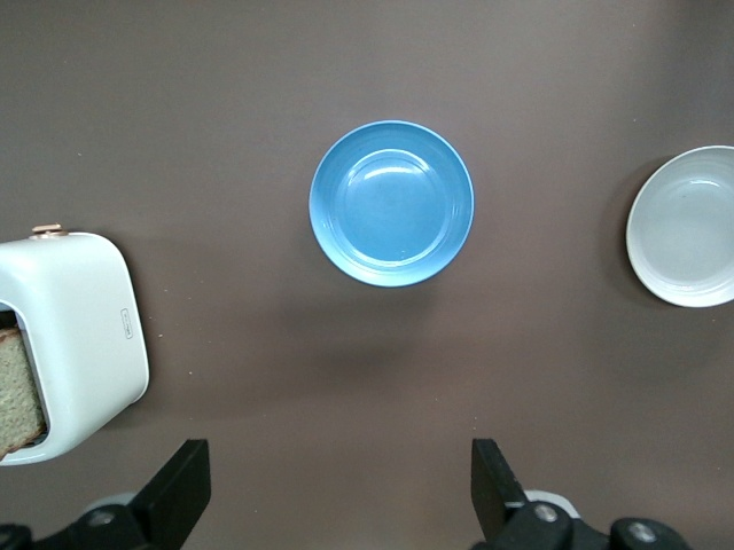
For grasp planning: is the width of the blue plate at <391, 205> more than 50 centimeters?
no
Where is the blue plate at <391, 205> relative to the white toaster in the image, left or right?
right
